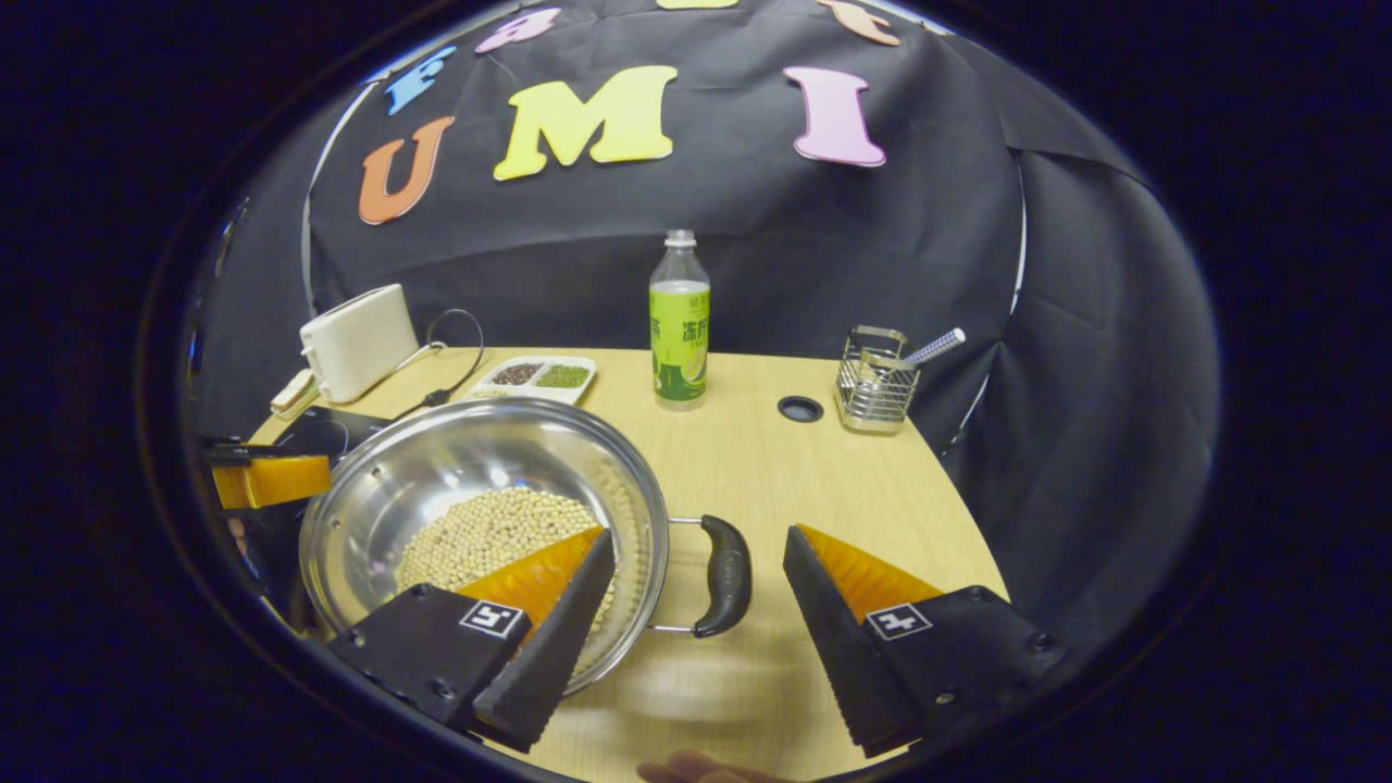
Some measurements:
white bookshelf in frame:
0
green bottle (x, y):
<678, 321>
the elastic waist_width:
Not visible
